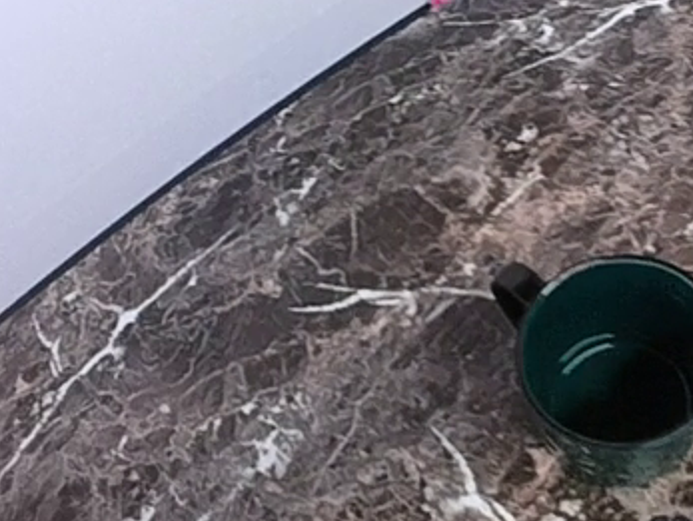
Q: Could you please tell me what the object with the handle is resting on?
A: The dark green mug is resting on a brown marble-patterned surface with white veins.
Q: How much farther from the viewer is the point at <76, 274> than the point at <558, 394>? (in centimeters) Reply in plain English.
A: 20.7 centimeters, approximately.
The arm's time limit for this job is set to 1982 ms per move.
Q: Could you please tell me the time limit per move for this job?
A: 1982 ms
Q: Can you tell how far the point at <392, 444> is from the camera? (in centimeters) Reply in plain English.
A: It's roughly 36.2 centimeters from the lens.
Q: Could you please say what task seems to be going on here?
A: Possibly approaching a mug to pick it up
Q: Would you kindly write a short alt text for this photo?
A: A dark green mug on a brown marbled surface, with a plain pale area at the upper left.
